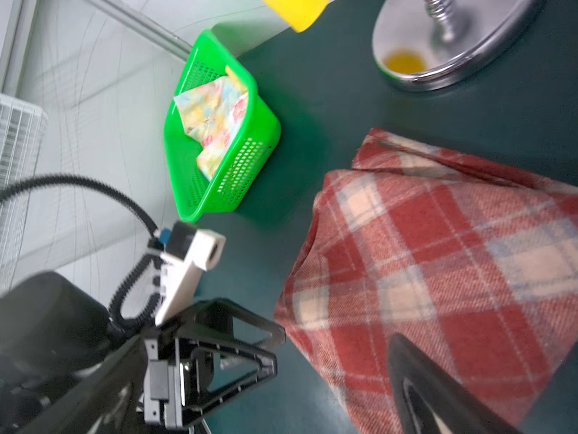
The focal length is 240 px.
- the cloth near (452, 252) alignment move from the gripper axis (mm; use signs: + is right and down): [164, 32]
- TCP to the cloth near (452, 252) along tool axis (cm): 11.1
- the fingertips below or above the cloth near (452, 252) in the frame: below
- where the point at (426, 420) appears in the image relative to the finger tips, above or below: below
